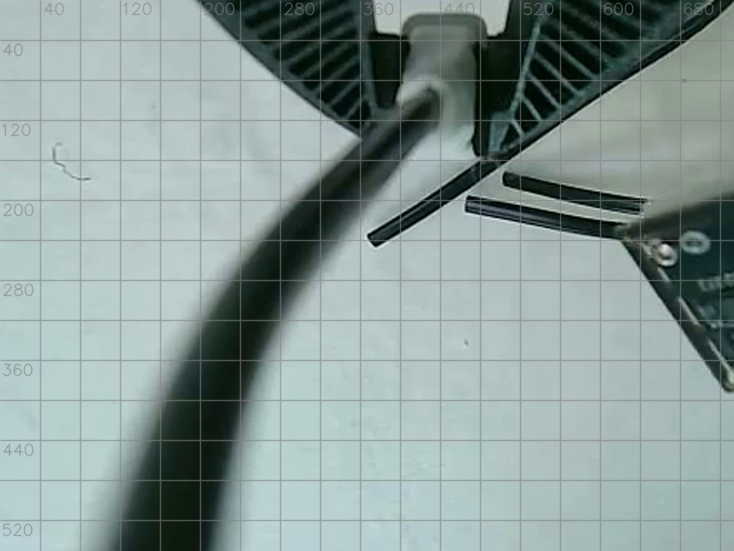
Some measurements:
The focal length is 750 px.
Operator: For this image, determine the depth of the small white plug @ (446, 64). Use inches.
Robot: roughly 4.8 inches
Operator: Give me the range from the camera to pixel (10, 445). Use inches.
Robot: roughly 12.6 inches
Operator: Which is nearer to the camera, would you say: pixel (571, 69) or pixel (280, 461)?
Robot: pixel (571, 69)
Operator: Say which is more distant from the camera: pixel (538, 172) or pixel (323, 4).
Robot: pixel (538, 172)
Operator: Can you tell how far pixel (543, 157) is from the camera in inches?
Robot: roughly 9.0 inches
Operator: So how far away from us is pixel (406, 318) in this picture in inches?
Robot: roughly 10.6 inches
